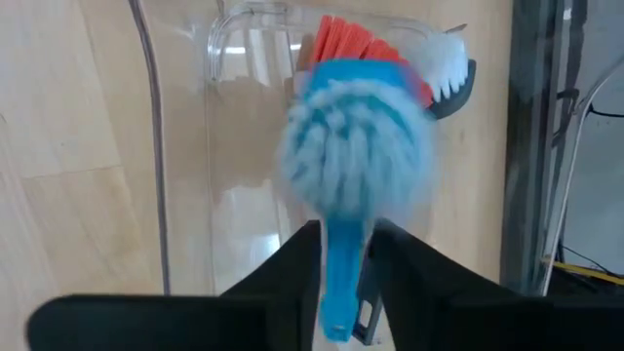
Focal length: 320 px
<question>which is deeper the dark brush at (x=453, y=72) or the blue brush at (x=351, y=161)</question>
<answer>The dark brush</answer>
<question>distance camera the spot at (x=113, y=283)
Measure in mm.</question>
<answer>184 millimeters</answer>
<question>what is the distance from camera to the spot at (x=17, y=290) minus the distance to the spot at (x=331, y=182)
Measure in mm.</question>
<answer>75 millimeters</answer>
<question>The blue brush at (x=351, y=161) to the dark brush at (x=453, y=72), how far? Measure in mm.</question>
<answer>97 millimeters</answer>
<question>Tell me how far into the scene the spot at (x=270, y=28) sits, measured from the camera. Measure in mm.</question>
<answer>178 millimeters</answer>
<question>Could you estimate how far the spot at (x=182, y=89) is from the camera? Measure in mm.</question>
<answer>173 millimeters</answer>
